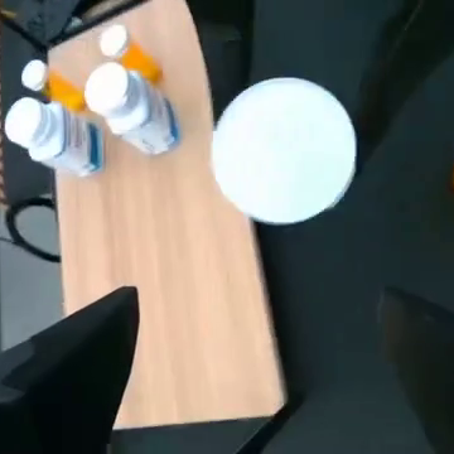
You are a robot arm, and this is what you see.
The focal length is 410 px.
Query: Poking the orange bottle at (120,48) so it moves away from the image's vertical centre line: left or right side?
Result: Right
Query: As seen from the camera, a string stretched from the gripper to the orange bottle at (120,48) would run in which direction, right or left?
Result: Left
